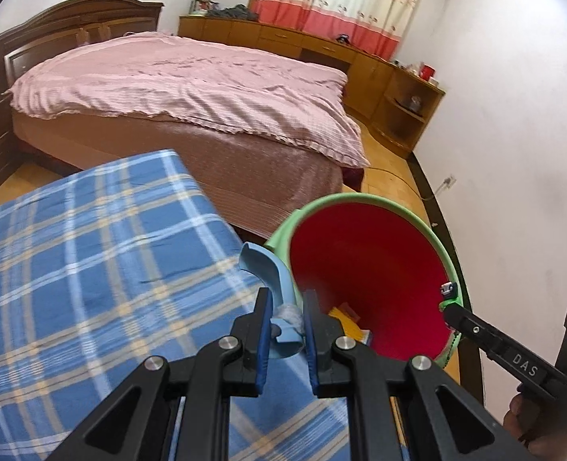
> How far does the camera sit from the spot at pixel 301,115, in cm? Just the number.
65.8
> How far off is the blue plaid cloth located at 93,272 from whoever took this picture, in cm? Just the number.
18.2
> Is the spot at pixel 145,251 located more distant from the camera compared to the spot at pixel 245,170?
no
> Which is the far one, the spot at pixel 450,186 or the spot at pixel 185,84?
spot at pixel 450,186
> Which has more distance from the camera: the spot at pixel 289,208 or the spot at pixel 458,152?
spot at pixel 458,152
